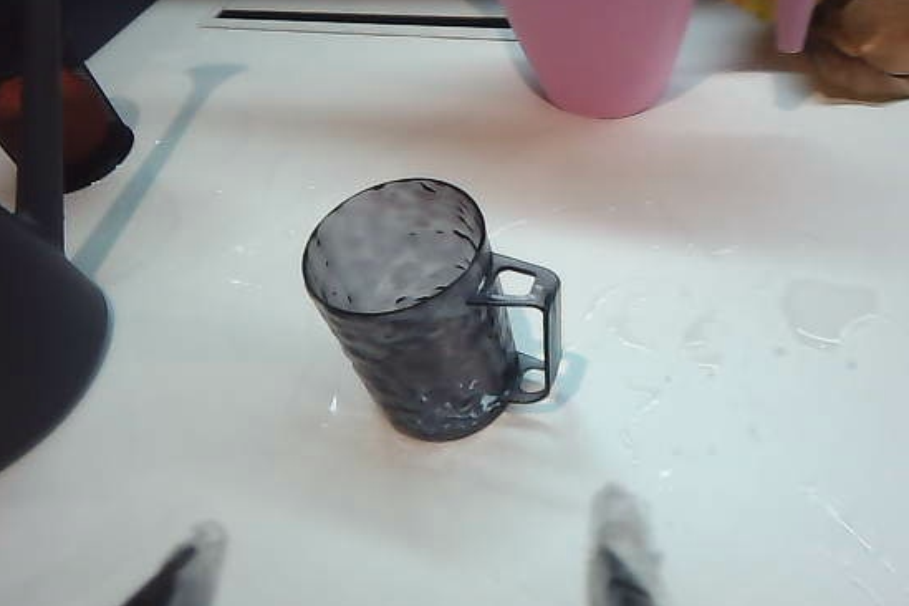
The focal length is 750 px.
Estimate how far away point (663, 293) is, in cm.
37.9
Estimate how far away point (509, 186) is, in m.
0.459
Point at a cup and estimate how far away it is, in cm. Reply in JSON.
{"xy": [403, 269], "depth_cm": 33.6}
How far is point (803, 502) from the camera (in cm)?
29.5
